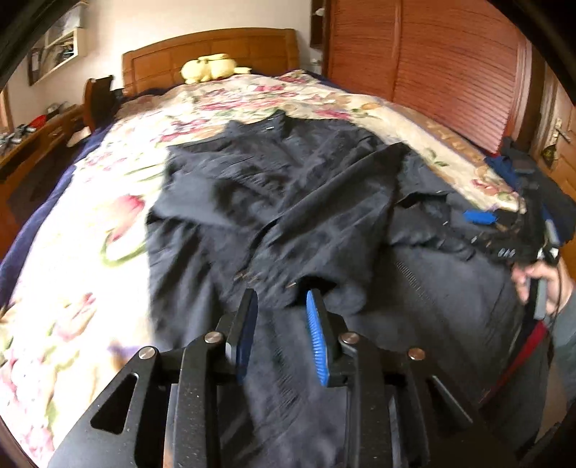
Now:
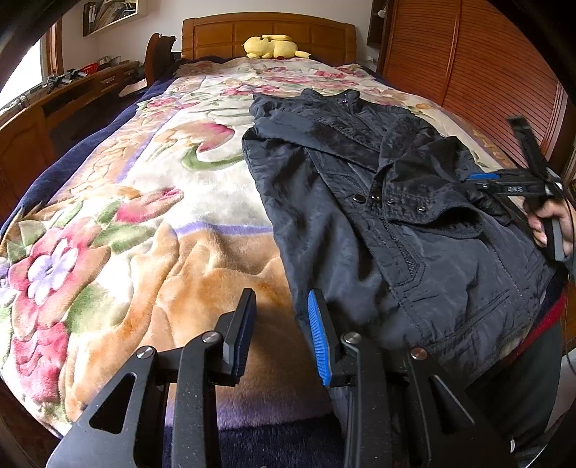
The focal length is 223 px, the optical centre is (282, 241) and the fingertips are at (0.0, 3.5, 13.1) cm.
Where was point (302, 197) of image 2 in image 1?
[185, 311]
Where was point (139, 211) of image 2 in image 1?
[69, 327]
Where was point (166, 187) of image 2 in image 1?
[87, 292]
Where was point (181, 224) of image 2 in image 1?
[95, 346]
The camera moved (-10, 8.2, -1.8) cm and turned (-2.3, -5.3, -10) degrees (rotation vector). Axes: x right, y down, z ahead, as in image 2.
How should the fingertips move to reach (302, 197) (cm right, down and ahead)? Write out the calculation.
Match in image 1: (185, 311)
Lens distortion: too large to triangulate
Depth by eye ≈ 20.6 cm
Right of the camera = (x − centre x) × depth ÷ focal length = (302 − 282) × 20.6 ÷ 223 = 1.8 cm
Down from the camera = (y − centre y) × depth ÷ focal length = (197 − 241) × 20.6 ÷ 223 = -4.1 cm
From the fingertips = (right, down, depth) − fingertips = (1.8, -4.1, 20.6) − (0.0, 3.5, 13.1) = (1.8, -7.6, 7.5) cm
If I closed now, would that point be between the fingertips? no
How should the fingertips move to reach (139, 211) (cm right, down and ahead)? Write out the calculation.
Match in image 1: (69, 327)
Lens distortion: too large to triangulate
Depth by eye ≈ 20.1 cm
Right of the camera ≈ -15.3 cm
Down from the camera ≈ -3.2 cm
From the fingertips = (right, down, depth) − fingertips = (-15.3, -3.2, 20.1) − (0.0, 3.5, 13.1) = (-15.3, -6.7, 7.0) cm
If I closed now, would that point be between the fingertips? no
